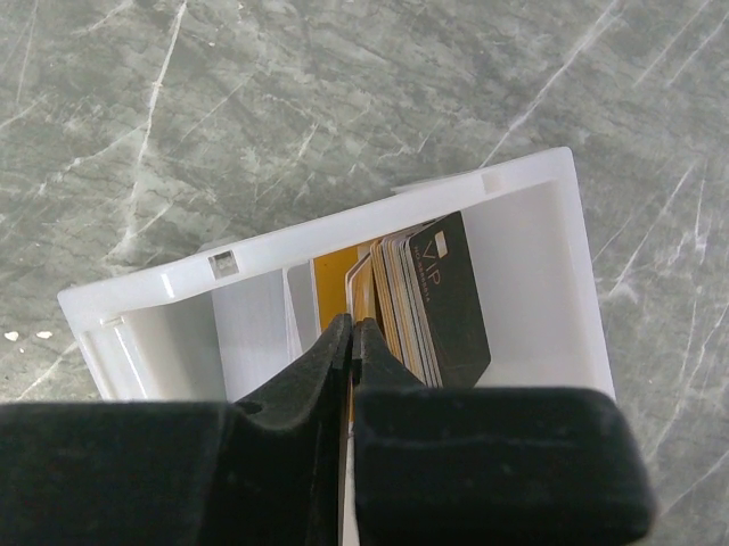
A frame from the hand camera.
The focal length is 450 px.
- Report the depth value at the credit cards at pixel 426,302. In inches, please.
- 7.3 inches
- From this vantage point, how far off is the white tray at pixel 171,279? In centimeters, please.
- 12.9 centimeters
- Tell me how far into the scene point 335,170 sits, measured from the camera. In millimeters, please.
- 211 millimeters
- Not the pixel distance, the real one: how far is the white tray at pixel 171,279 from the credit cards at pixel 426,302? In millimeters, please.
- 99 millimeters
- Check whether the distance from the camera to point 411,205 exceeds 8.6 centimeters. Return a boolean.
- True
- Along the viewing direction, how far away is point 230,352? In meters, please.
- 0.208 meters
